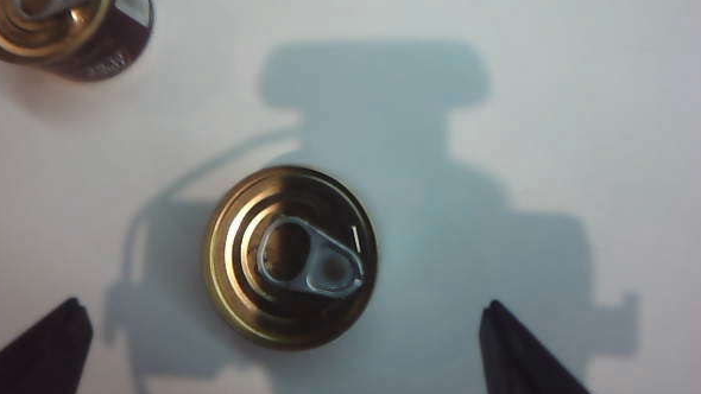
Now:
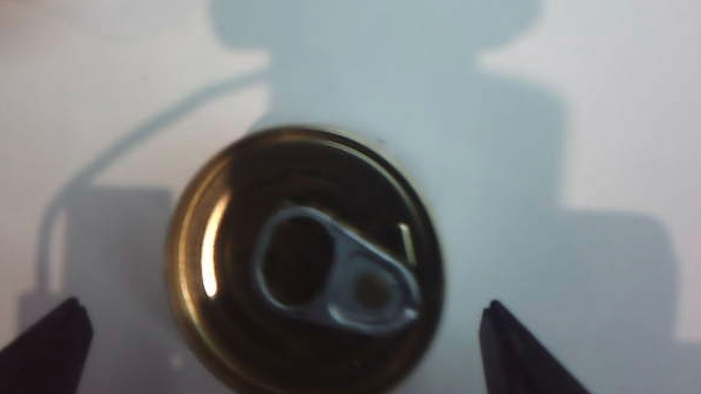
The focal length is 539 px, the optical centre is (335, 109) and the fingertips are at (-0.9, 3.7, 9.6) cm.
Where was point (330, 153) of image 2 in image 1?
[309, 182]
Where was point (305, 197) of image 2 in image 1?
[293, 210]
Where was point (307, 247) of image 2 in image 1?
[293, 242]
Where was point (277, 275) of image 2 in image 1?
[273, 261]
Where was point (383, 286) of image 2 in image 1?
[341, 266]
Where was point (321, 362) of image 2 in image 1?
[301, 317]
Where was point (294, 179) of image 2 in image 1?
[286, 199]
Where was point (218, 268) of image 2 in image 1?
[235, 258]
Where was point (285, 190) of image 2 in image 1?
[281, 206]
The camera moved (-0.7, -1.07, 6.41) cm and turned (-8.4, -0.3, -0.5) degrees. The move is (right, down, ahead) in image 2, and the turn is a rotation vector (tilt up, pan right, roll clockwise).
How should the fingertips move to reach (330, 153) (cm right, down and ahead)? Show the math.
In image 1: (309, 182)
Lens distortion: small
Corrected for the turn = (309, 182) rotated by (8.4, 0.3, 0.5) degrees = (312, 102)
Shift in y = 102 - 153 = -51 px
Pixels from centre = 102 - 109 = -7 px
Depth = (focal length * move down - pixels from centre * move ahead) / shift = (539 * (-1.07) - (-7) * 6.41) / (-51) = (-576.73 - (-44.87)) / (-51) = -531.86 / (-51) = 10.4 cm
Right of the camera = (x - centre x) * depth / focal length = (330 - 335) * 10.4 / 539 = -0.1 cm
Down from the camera = (y - centre y) * depth / focal length = (153 - 109) * 10.4 / 539 = 0.8 cm
From the fingertips = (right, down, depth) - fingertips = (-0.1, 0.8, 10.4) - (-0.9, 3.7, 9.6) = (0.8, -2.9, 0.8) cm
Between the fingers? no
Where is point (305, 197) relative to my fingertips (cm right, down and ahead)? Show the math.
In image 1: (293, 210)
Lens distortion: small
Corrected for the turn = (293, 210) rotated by (8.4, 0.3, 0.5) degrees = (296, 129)
Shift in y = 129 - 197 = -68 px
Pixels from centre = 129 - 109 = 20 px
Depth = (focal length * move down - pixels from centre * move ahead) / shift = (539 * (-1.07) - 20 * 6.41) / (-68) = (-576.73 - 128.2) / (-68) = -704.93 / (-68) = 10.4 cm
Right of the camera = (x - centre x) * depth / focal length = (305 - 335) * 10.4 / 539 = -0.6 cm
Down from the camera = (y - centre y) * depth / focal length = (197 - 109) * 10.4 / 539 = 1.7 cm
From the fingertips = (right, down, depth) - fingertips = (-0.6, 1.7, 10.4) - (-0.9, 3.7, 9.6) = (0.3, -2.0, 0.8) cm
Between the fingers? no
